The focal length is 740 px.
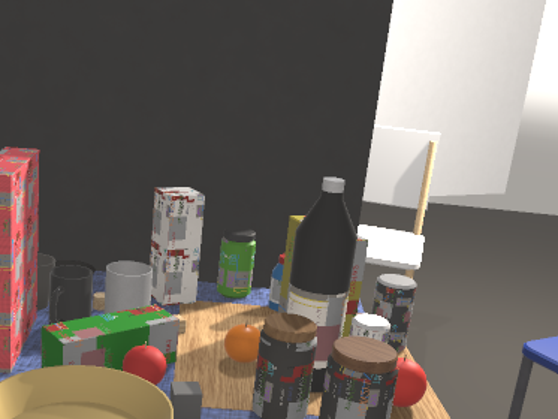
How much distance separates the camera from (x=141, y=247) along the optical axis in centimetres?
171.3

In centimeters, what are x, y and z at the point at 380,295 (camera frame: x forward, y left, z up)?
(125.3, -16.9, -14.4)

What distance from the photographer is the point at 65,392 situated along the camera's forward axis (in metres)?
0.968

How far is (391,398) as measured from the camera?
2.933 feet

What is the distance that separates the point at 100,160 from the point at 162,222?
15.87 inches

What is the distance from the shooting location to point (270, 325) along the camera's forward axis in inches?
38.10

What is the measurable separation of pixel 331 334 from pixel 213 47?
0.783 metres

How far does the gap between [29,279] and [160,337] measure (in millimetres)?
233

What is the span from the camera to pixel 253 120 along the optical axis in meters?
1.651

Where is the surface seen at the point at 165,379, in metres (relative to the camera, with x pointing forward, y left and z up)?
(1.073, 0.167, -0.250)

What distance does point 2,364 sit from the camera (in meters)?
1.024

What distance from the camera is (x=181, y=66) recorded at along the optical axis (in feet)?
5.316

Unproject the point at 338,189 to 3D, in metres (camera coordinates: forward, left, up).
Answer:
(1.048, -0.082, 0.027)

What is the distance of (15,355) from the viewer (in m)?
1.059

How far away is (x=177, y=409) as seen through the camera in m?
0.959
